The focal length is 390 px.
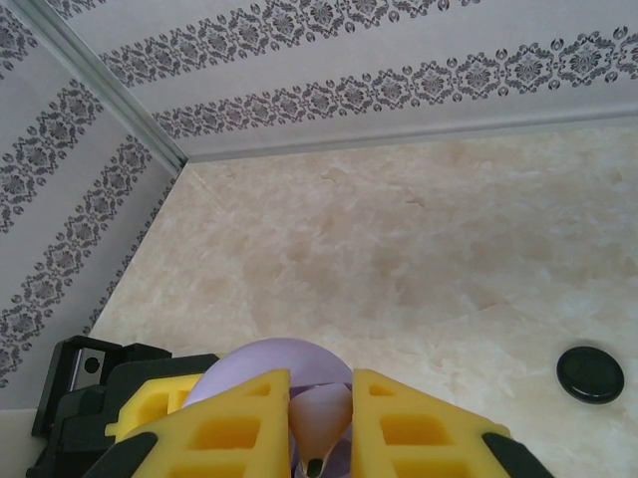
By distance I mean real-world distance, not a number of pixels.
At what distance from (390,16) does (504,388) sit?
0.447 meters

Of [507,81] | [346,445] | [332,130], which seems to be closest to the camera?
[346,445]

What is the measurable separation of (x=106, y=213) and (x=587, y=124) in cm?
80.2

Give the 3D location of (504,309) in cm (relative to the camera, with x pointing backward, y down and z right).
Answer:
(-41.3, 7.0, 19.7)

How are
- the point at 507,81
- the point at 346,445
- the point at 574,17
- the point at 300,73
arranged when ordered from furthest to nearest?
the point at 300,73 > the point at 507,81 > the point at 574,17 > the point at 346,445

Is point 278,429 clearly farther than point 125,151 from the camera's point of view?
No

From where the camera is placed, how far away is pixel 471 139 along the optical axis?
55.8cm

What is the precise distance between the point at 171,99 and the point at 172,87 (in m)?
0.031

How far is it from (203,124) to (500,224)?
0.575 meters

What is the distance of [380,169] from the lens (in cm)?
59.6

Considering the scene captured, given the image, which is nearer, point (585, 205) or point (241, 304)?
point (585, 205)

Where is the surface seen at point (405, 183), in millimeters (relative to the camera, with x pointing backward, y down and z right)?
(-561, -85, 123)

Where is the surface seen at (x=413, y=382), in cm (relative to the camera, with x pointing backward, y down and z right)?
(-41.0, 14.7, 9.8)

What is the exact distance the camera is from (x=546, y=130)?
1.692ft

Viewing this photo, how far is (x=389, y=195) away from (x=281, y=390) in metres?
0.504

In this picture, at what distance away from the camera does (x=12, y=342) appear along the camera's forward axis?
620 mm

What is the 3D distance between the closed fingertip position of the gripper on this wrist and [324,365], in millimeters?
6

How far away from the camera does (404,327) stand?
447 millimetres

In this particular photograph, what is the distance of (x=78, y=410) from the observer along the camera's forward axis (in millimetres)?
126

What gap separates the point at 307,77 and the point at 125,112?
396 mm

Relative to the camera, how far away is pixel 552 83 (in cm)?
49.6

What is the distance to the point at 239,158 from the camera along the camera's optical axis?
30.13 inches

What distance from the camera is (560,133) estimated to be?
503mm

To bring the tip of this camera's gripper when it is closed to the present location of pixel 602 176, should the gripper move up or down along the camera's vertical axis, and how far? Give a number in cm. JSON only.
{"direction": "up", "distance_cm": 11.2}

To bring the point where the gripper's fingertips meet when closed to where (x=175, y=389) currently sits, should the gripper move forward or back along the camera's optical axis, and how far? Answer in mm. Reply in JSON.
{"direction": "forward", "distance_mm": 27}

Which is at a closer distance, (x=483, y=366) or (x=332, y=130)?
(x=483, y=366)

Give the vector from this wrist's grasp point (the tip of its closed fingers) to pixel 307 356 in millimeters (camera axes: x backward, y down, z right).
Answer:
(-6, -7, -4)
